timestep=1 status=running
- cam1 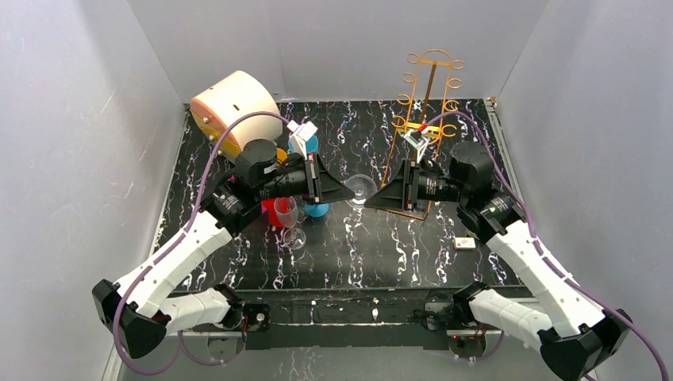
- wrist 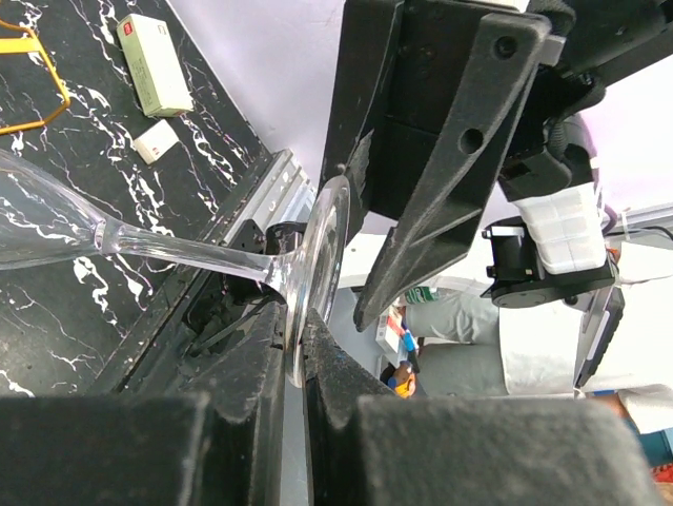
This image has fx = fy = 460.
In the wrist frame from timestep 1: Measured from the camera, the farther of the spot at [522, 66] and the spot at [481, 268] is the spot at [481, 268].
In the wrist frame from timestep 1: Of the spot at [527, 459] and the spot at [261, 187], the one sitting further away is the spot at [261, 187].
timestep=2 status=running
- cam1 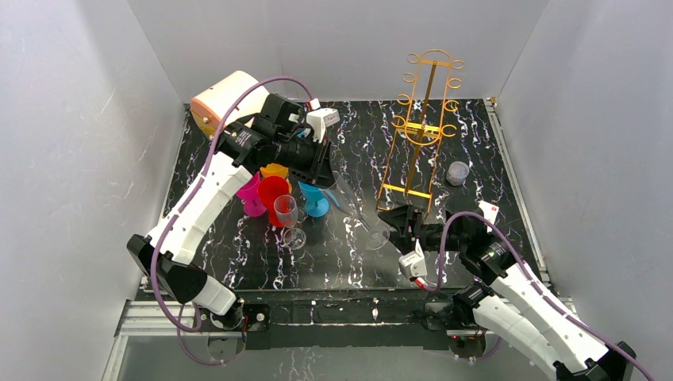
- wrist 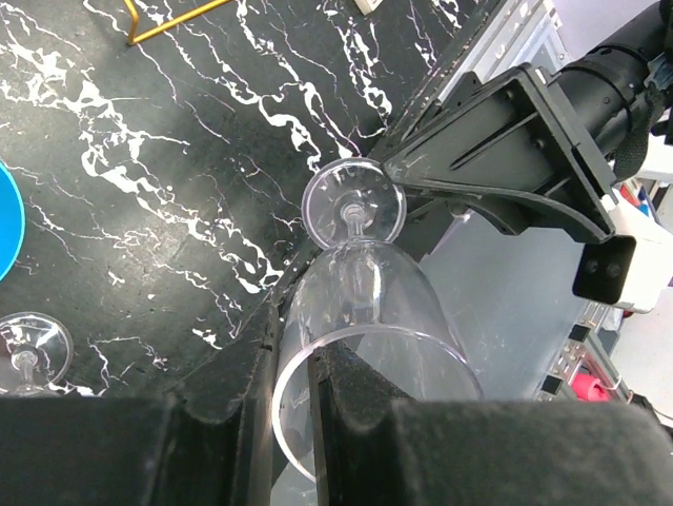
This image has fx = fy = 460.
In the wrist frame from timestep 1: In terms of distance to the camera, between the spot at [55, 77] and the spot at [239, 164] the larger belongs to the spot at [239, 164].
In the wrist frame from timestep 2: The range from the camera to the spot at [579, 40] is 0.697 metres.
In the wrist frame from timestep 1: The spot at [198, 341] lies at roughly 0.524 metres from the camera.
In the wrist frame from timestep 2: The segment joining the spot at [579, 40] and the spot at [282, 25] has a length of 0.492 metres.
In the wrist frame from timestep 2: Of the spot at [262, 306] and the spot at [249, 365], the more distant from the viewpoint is the spot at [262, 306].
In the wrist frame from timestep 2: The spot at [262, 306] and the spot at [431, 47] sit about 0.371 metres from each other.
